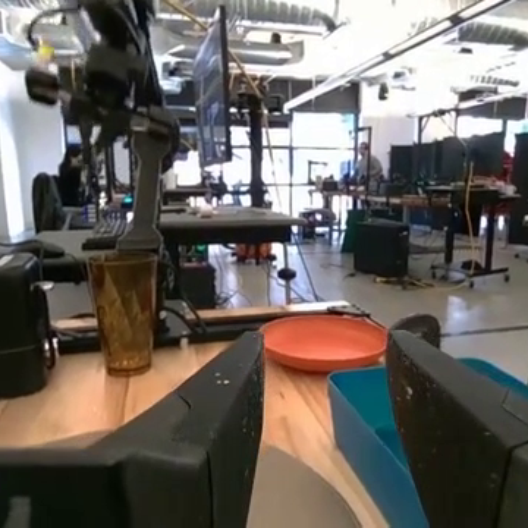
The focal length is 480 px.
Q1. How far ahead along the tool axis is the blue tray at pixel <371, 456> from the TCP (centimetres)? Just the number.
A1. 21.3

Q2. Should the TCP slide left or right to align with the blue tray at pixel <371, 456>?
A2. right

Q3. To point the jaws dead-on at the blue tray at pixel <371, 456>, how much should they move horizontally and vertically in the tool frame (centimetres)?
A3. right by 6.0; down by 22.5

